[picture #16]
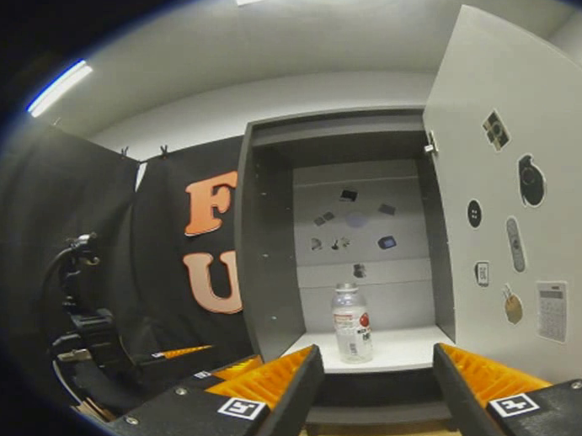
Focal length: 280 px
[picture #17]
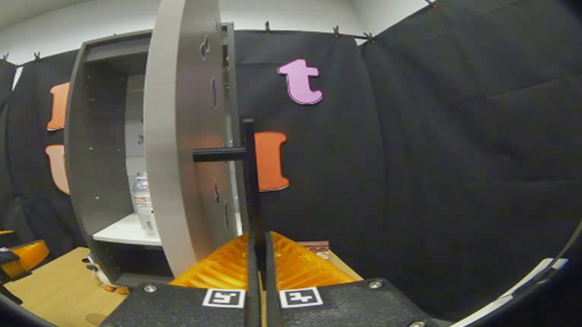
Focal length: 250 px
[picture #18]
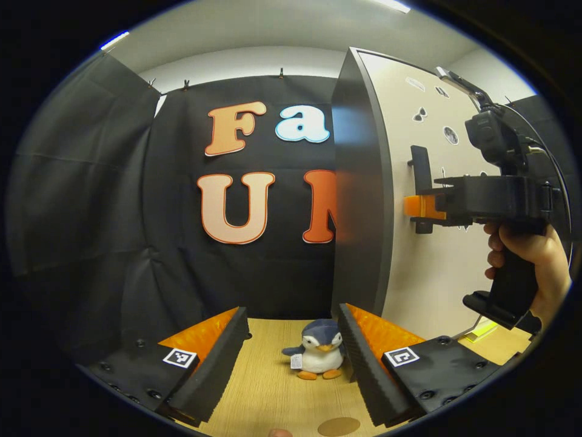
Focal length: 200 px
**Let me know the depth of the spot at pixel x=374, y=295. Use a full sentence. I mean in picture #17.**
The distance between the camera and the spot at pixel x=374, y=295 comes out to 2.5 inches.

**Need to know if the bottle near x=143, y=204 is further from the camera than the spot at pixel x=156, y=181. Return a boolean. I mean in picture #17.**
True

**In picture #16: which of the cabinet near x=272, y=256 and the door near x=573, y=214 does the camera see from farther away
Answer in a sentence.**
Between the door near x=573, y=214 and the cabinet near x=272, y=256, the one that lies farther from the camera is the cabinet.

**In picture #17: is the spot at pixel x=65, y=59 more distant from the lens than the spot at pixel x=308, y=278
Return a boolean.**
True

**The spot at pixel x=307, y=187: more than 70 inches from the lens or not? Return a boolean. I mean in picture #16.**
False

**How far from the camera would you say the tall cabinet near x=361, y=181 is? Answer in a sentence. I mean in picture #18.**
The tall cabinet near x=361, y=181 has a depth from the camera of 14.3 inches.

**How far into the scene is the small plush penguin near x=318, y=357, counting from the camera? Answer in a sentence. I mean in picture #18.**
The small plush penguin near x=318, y=357 sits 14.5 inches from the camera.

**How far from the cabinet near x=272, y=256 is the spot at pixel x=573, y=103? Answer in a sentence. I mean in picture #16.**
The Euclidean distance from the spot at pixel x=573, y=103 to the cabinet near x=272, y=256 measures 22.5 inches.

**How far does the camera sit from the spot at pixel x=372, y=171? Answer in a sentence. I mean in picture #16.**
Measured from the camera, the spot at pixel x=372, y=171 is 29.1 inches away.

